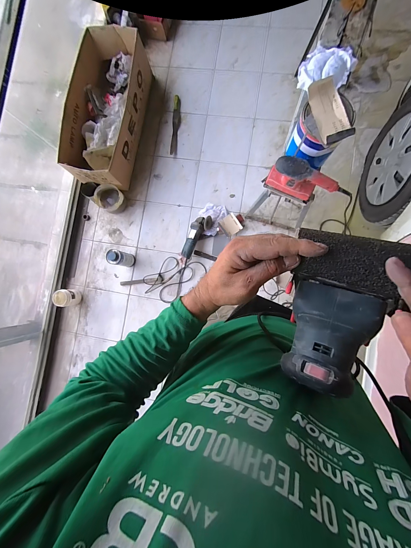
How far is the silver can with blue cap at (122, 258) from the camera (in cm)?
143.5
